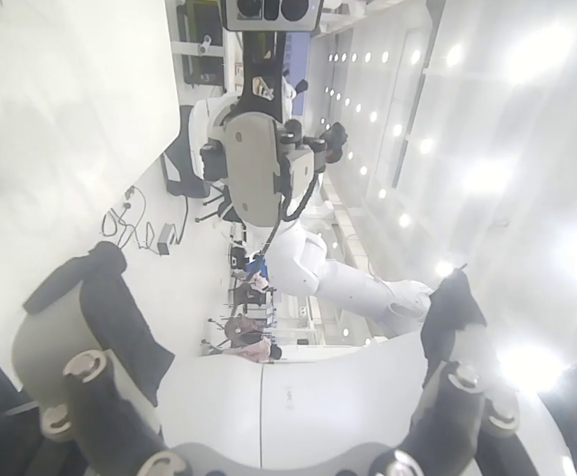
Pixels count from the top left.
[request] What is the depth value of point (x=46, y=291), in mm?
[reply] 80 millimetres.
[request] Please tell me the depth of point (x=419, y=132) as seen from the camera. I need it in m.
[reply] 5.56 metres.
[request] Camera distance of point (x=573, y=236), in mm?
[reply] 3413 millimetres.
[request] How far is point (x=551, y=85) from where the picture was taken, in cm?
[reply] 371 centimetres.
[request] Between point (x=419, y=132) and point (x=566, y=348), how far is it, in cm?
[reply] 383 centimetres.
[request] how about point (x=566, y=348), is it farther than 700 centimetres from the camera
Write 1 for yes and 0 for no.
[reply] 0
